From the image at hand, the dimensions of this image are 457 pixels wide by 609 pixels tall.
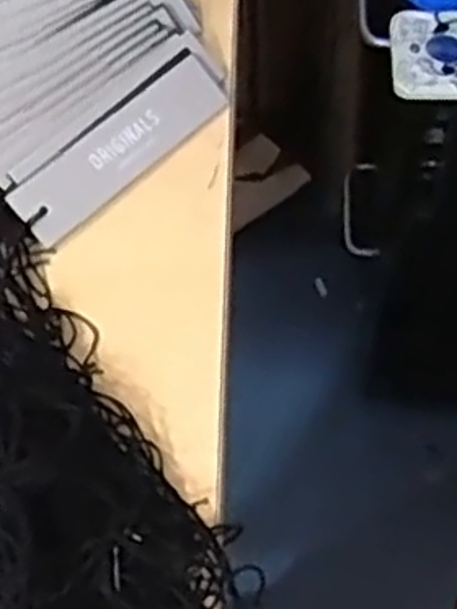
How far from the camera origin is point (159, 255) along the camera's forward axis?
44.2 centimetres

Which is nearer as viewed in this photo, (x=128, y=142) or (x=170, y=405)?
(x=170, y=405)

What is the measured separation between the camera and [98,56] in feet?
1.590

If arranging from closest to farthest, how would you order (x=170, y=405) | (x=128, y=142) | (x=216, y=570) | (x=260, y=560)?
1. (x=216, y=570)
2. (x=170, y=405)
3. (x=128, y=142)
4. (x=260, y=560)

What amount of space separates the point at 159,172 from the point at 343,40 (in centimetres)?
65.8

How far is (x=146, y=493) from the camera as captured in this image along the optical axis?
373mm

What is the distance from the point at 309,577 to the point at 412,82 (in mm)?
601

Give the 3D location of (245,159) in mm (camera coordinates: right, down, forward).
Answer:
(23, -196, 1208)

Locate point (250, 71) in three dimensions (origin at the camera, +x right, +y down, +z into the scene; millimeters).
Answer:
(27, -290, 1110)

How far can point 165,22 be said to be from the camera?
492 millimetres

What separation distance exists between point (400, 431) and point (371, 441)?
1.46 inches

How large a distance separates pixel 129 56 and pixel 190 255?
0.405 ft

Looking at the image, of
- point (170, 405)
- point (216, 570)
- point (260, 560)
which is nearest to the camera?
point (216, 570)

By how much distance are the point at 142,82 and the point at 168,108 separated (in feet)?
0.065

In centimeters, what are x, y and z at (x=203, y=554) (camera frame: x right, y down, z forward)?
(-1.0, 9.7, 36.7)

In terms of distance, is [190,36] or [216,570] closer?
[216,570]

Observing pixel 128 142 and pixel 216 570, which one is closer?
pixel 216 570

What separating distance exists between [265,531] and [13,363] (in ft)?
2.454

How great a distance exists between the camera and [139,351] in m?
0.417

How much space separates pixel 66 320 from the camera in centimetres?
42.3

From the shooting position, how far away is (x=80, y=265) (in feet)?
1.434

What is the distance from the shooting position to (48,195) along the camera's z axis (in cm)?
44.4

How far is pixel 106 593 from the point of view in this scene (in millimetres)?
349
